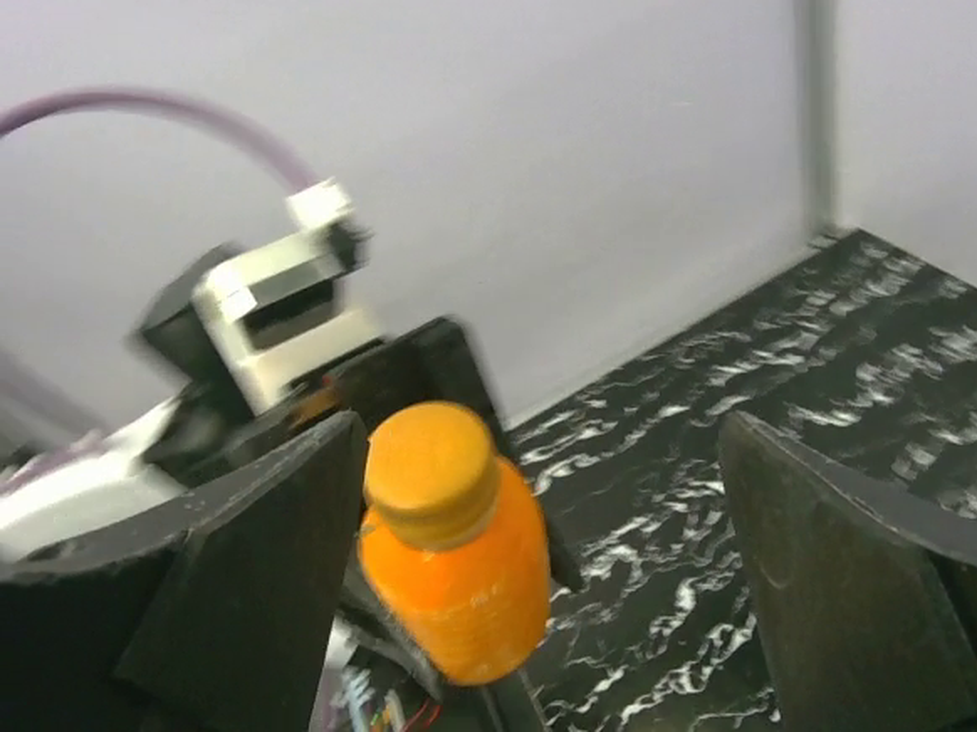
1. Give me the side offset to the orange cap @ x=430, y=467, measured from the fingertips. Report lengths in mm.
30mm to the left
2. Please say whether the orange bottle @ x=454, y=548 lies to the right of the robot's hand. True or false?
false
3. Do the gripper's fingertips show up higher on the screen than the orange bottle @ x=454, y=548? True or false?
true
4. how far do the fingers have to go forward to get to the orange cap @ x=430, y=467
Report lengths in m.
0.011m
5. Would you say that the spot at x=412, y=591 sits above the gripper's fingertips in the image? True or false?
false
